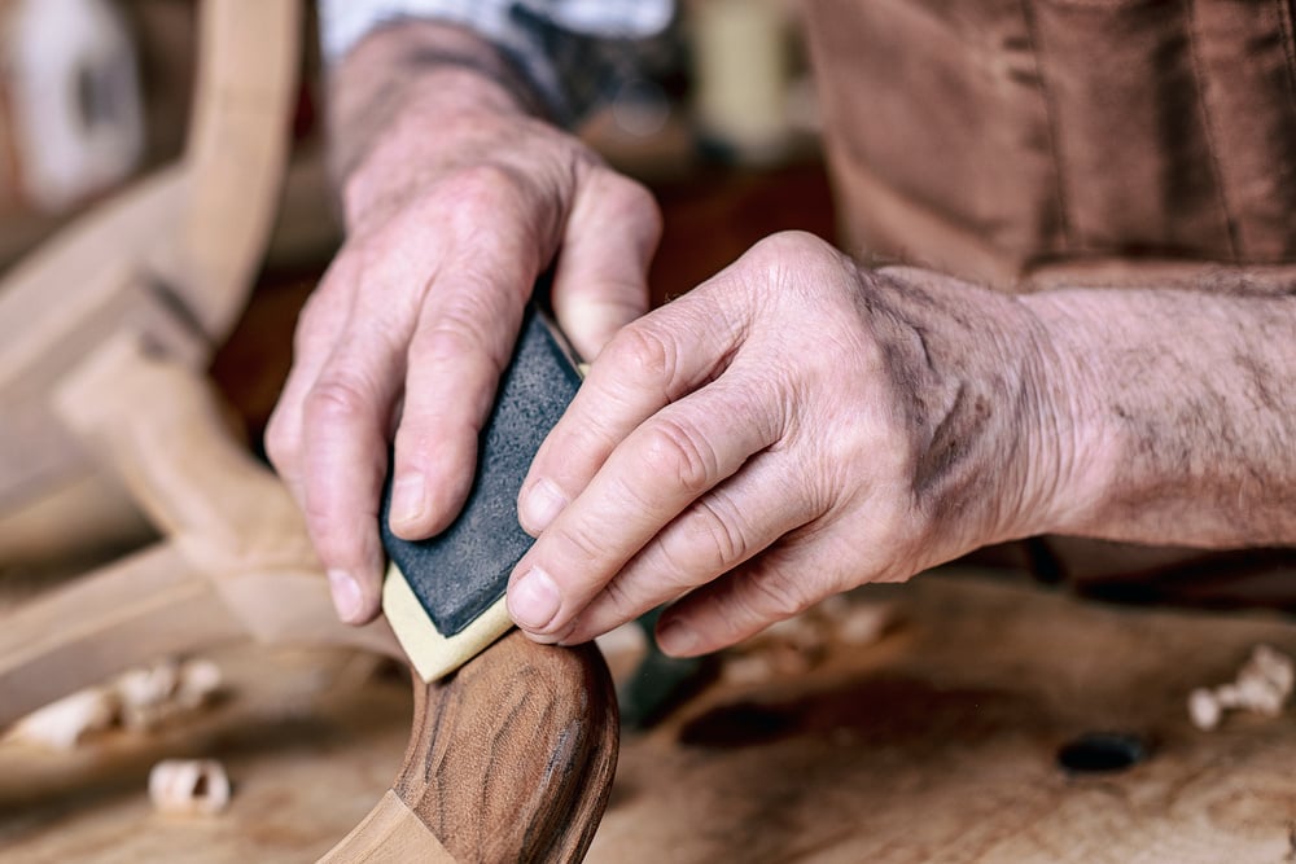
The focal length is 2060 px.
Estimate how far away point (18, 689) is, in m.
0.547
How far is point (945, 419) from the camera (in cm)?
45.6
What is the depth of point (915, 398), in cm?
45.0
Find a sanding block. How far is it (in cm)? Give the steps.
Pixel: (486, 525)
Edges: (416, 670), (556, 328)
Span in the image = √((556 − 416)² + (670 − 328)²) = 370 px
Real span ≈ 8.5 cm
Distance = focal length × real span / span in the image = 2060 × 8.5 / 370 = 47.3 cm
